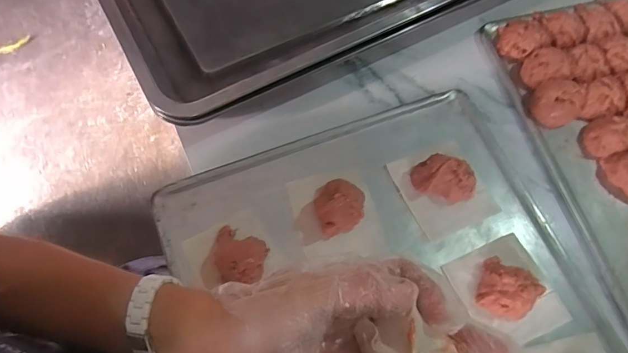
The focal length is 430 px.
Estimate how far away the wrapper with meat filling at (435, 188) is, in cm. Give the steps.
Endpoints: (420, 151), (464, 228)
Actual size ≈ 8.2 cm
Size in pixels = √((464 − 420)² + (228 − 151)²) = 89 px
Depth = focal length × actual size ÷ size in pixels = 430 × 8.2 ÷ 89 = 39.6 cm
